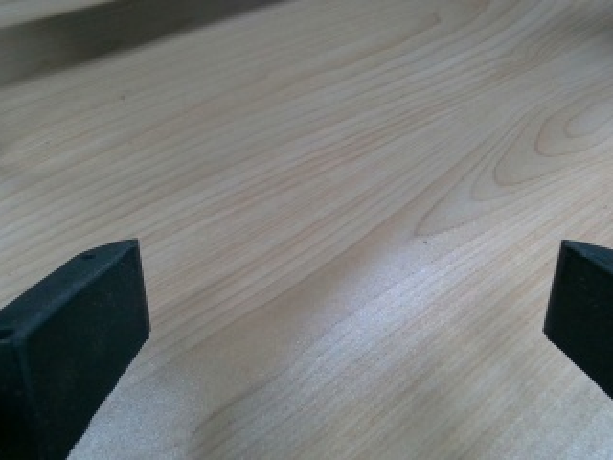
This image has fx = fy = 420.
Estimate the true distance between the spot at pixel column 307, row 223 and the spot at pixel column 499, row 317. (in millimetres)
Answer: Roughly 59 millimetres.
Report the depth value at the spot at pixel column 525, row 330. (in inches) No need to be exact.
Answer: Roughly 4 inches.
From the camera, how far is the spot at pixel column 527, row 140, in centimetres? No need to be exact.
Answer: Roughly 16 centimetres.
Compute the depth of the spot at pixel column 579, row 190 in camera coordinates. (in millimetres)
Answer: Roughly 139 millimetres.
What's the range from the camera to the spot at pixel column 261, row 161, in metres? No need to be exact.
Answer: Roughly 0.15 metres.
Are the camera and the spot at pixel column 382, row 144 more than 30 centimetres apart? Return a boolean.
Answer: False
